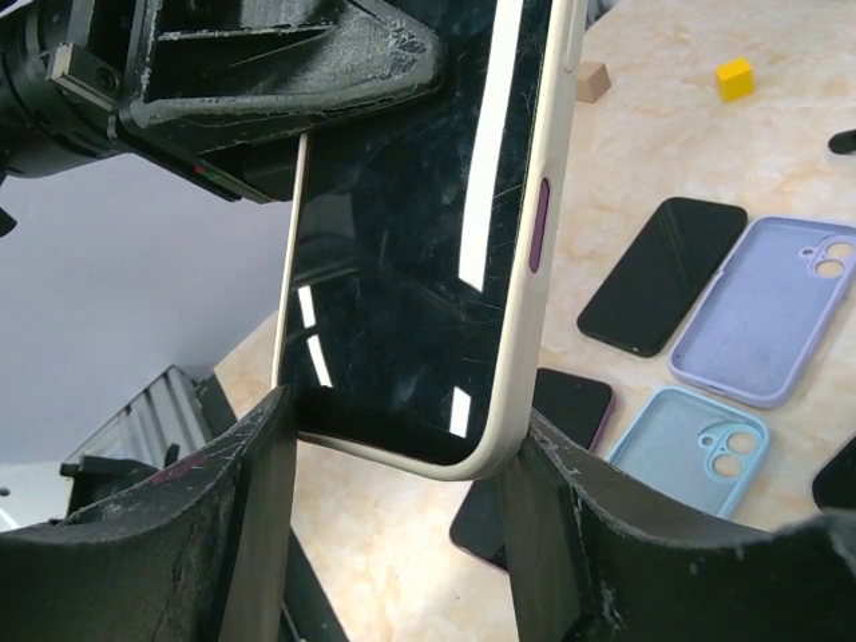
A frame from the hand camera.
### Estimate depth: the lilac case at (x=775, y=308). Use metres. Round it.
About 0.39 m.

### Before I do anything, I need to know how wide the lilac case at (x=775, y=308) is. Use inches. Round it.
Probably around 3 in.

